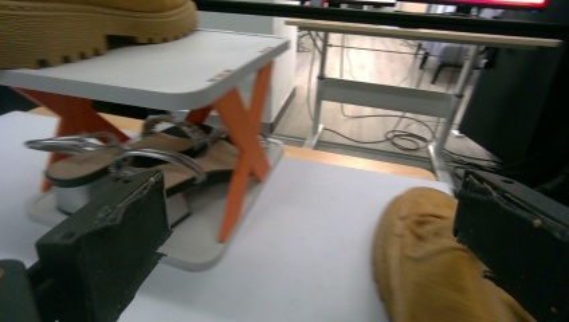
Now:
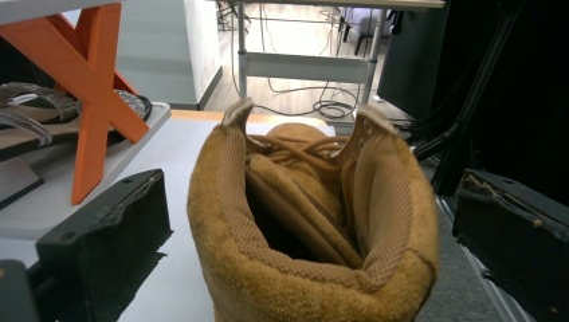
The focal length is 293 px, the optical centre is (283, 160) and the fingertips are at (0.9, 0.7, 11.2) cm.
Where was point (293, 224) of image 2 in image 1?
out of view
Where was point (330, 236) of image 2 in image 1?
out of view
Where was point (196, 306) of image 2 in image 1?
out of view
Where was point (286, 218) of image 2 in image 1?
out of view
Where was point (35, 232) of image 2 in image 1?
[191, 265]
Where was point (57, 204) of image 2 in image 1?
[204, 239]
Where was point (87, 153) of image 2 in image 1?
[236, 196]
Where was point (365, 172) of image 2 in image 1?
out of view
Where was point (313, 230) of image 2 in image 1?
out of view
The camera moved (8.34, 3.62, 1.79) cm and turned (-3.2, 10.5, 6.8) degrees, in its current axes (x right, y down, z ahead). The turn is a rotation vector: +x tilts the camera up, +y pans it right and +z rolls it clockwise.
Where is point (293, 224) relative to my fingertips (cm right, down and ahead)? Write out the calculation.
In image 1: out of view, so can't triangulate
Depth ≈ 12.3 cm
Right of the camera = (x - centre x) · depth / focal length = (293 - 283) · 12.3 / 293 = 0.4 cm
Down from the camera = (y - centre y) · depth / focal length = (224 - 160) · 12.3 / 293 = 2.7 cm
Offset = (right, down, depth) - fingertips = (0.4, 2.7, 12.3) - (0.9, 0.7, 11.2) = (-0.5, 2.0, 1.1) cm
Between the fingers? no
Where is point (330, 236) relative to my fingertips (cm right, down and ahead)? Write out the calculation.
In image 1: out of view, so can't triangulate
Depth ≈ 12.6 cm
Right of the camera = (x - centre x) · depth / focal length = (330 - 283) · 12.6 / 293 = 2.0 cm
Down from the camera = (y - centre y) · depth / focal length = (236 - 160) · 12.6 / 293 = 3.3 cm
Offset = (right, down, depth) - fingertips = (2.0, 3.3, 12.6) - (0.9, 0.7, 11.2) = (1.1, 2.6, 1.4) cm
Between the fingers? no
